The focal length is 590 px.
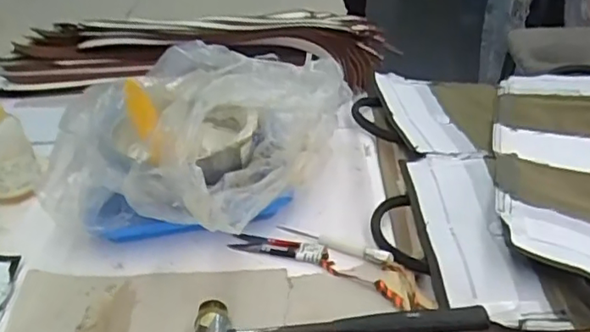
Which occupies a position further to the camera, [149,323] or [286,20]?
[286,20]

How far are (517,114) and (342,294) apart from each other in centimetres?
44.5

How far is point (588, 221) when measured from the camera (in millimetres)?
598

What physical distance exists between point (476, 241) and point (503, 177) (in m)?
0.096

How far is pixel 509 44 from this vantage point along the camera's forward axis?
170.2 cm

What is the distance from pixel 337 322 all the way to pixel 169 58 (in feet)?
1.321

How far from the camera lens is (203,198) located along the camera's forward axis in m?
0.490

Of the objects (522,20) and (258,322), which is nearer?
(258,322)

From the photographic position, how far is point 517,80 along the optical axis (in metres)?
0.911

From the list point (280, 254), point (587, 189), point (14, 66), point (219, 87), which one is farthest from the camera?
point (14, 66)

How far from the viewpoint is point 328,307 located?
0.511 meters

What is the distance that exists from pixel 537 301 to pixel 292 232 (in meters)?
0.244

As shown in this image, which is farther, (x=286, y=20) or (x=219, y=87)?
(x=286, y=20)

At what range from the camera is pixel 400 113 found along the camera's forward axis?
0.810 metres

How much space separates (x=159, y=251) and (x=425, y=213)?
0.901 feet

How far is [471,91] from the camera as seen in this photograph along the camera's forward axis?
91.1cm

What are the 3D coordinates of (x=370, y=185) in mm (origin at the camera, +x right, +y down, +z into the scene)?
(86, 22, 679)

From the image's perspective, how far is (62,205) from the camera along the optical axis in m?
0.614

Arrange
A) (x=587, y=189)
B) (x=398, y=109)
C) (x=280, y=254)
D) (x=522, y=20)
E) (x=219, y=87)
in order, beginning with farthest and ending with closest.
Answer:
(x=522, y=20) → (x=398, y=109) → (x=587, y=189) → (x=280, y=254) → (x=219, y=87)

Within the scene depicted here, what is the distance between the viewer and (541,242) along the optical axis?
21.61 inches

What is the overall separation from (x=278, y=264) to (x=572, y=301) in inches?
10.51

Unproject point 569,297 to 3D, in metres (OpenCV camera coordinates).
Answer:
(0.238, 0.115, 0.515)

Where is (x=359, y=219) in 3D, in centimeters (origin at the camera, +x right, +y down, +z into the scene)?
(6.9, 5.8, 63.3)
